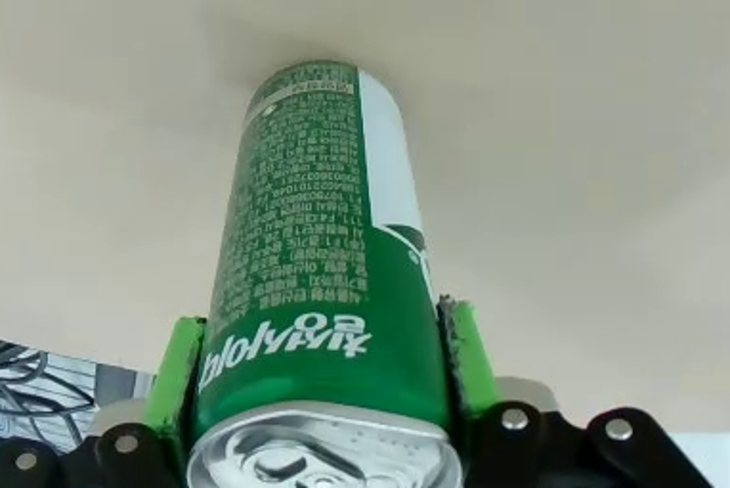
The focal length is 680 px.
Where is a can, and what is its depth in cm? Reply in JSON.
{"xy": [323, 446], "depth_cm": 10.6}
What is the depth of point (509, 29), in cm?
20.6
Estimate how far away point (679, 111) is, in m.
0.221
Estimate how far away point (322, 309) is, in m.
0.116
